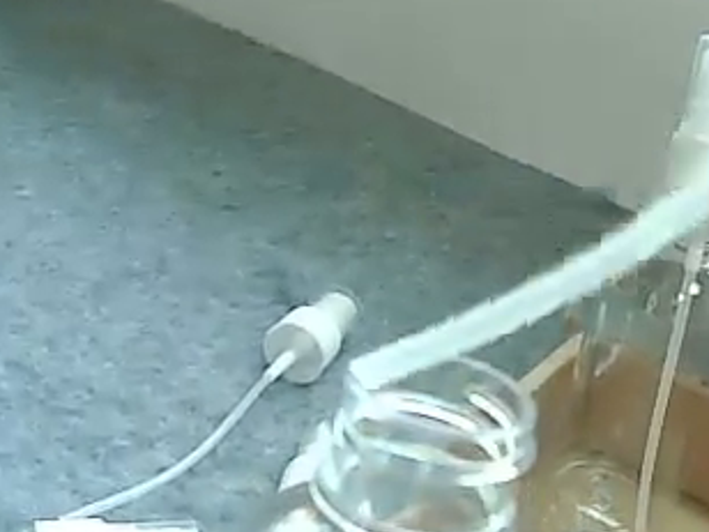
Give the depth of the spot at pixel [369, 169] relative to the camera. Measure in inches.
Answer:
20.1
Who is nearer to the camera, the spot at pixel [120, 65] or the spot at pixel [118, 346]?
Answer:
spot at pixel [118, 346]
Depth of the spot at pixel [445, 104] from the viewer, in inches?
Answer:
22.3
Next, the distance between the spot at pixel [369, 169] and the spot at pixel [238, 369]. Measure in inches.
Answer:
7.0
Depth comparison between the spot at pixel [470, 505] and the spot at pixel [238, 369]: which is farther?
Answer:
spot at pixel [238, 369]
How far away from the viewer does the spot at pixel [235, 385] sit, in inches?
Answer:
13.9
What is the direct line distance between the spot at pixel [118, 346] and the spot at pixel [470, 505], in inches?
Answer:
11.0
